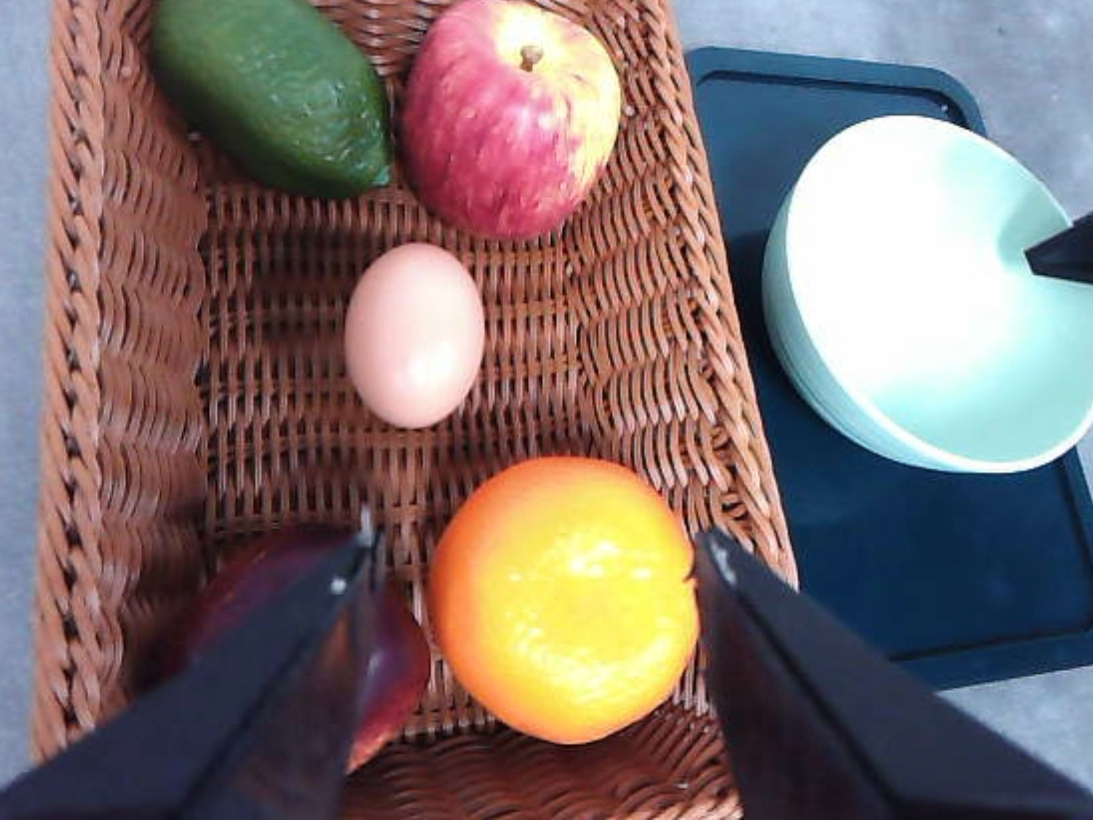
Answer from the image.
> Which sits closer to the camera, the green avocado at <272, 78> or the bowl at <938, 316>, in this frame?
The green avocado.
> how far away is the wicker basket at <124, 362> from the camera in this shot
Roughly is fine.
24 centimetres.
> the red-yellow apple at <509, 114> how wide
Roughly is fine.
7 centimetres.
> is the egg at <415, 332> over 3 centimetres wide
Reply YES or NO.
YES.
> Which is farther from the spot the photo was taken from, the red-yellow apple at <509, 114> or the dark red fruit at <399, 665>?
The red-yellow apple.
